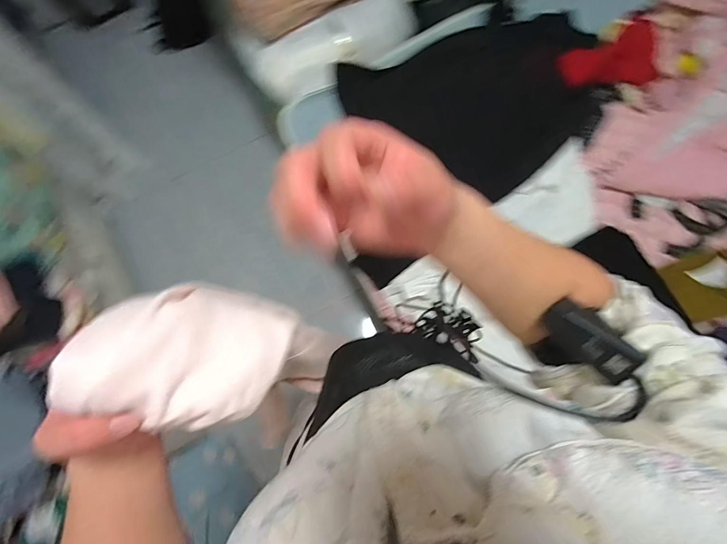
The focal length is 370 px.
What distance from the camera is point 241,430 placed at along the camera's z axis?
1.347 meters

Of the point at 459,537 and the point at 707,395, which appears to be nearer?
the point at 459,537

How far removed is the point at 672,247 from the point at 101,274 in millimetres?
1646

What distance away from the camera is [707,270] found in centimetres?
96.9

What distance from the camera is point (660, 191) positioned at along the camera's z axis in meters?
1.033

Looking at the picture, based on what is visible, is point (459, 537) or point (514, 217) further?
point (514, 217)

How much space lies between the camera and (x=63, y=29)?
5.306 ft

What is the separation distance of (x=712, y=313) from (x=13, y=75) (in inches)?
82.67

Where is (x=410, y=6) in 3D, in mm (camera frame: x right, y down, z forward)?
(141, -786, 1105)

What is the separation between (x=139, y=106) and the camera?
1.802 metres

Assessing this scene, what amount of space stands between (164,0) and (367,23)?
1064 millimetres

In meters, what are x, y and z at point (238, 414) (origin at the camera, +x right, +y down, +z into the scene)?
(-0.086, 0.099, 0.258)

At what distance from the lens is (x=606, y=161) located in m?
1.010

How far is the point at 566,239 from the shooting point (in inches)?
39.01

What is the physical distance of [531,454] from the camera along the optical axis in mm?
232

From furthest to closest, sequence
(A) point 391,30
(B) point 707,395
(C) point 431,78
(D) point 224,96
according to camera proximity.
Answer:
1. (D) point 224,96
2. (A) point 391,30
3. (C) point 431,78
4. (B) point 707,395

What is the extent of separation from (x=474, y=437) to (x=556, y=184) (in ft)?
2.862

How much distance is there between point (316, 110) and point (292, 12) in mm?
241

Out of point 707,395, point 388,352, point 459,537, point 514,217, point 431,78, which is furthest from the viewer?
point 514,217

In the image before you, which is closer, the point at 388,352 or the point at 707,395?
the point at 707,395

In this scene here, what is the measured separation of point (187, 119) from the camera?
186.1cm

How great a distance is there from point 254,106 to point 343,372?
1755mm

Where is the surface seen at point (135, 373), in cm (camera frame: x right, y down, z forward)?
(-13.1, 5.8, 21.4)
